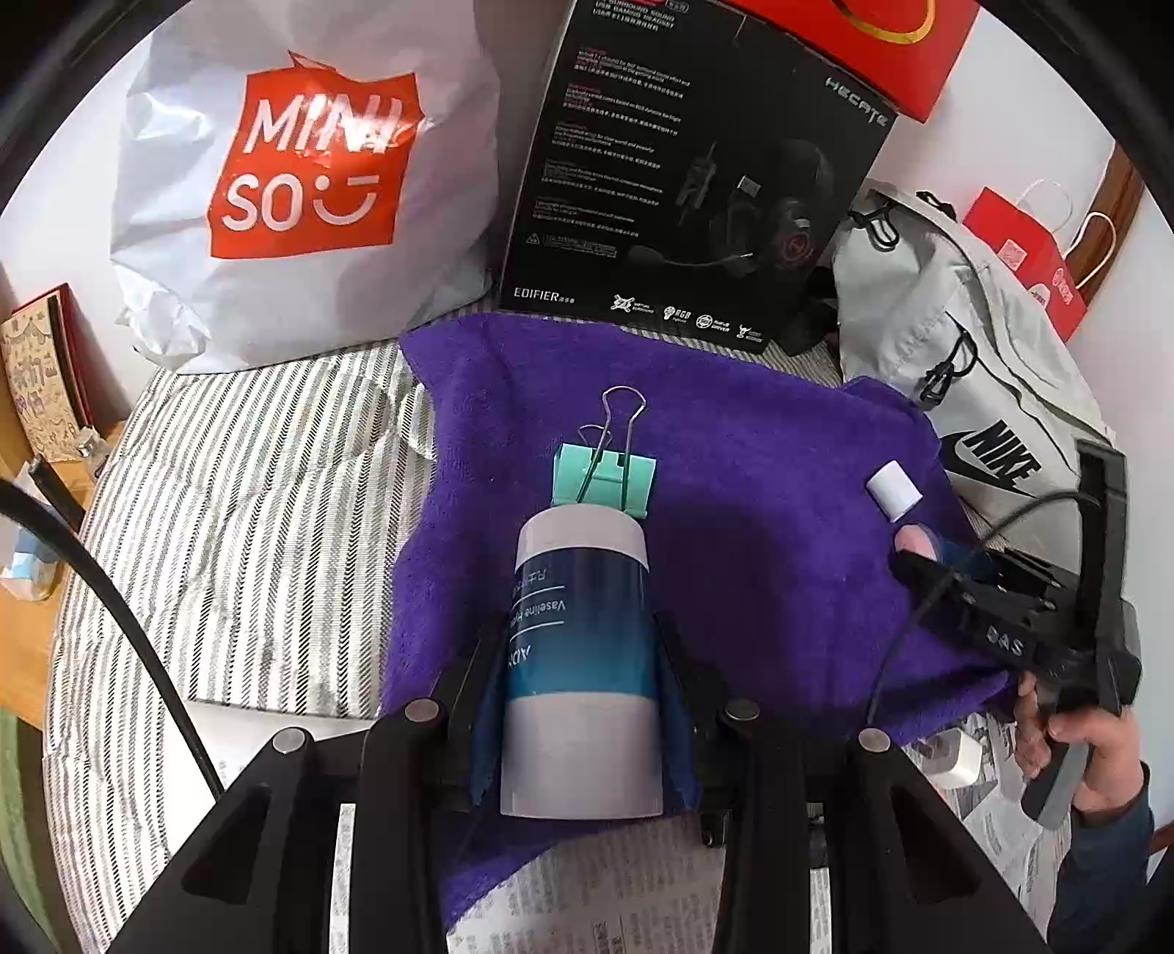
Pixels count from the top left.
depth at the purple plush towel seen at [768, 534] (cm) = 21.1
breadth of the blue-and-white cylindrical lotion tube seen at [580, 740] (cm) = 3.2
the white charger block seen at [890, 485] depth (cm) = 23.7
